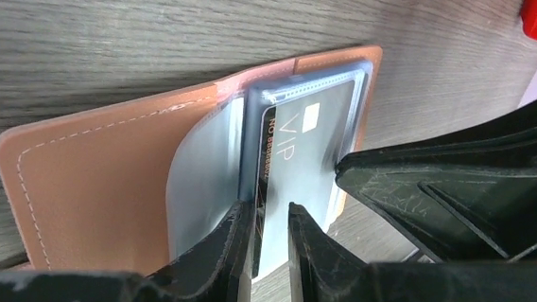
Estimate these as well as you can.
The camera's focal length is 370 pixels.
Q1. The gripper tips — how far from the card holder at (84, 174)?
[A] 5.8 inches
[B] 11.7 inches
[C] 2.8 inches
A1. [C] 2.8 inches

